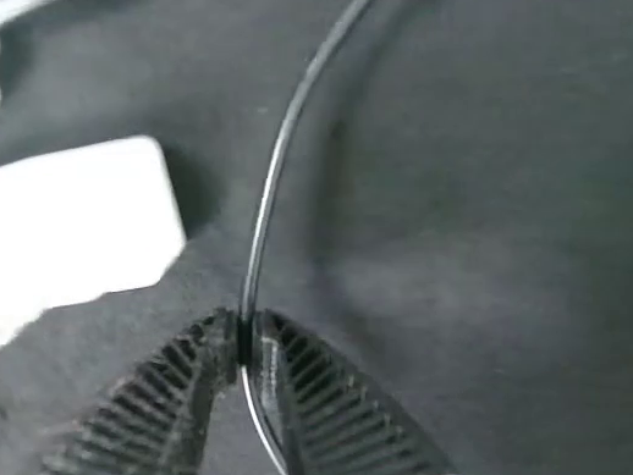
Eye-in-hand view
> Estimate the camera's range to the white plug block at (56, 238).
11.9 cm
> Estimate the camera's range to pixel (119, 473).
8.1 cm
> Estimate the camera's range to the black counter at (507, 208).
13.6 cm
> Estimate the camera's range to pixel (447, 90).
12.6 cm
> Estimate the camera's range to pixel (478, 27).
12.2 cm
